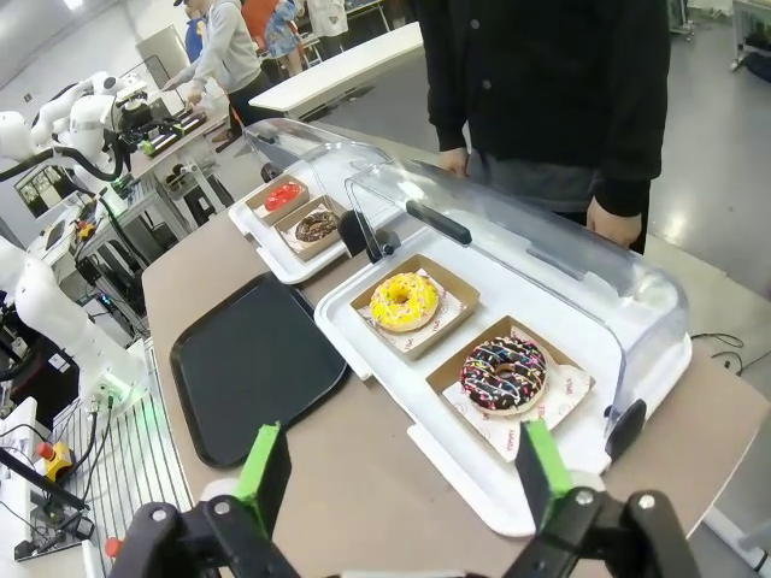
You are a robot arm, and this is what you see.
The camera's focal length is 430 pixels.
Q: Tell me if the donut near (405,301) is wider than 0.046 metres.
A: yep
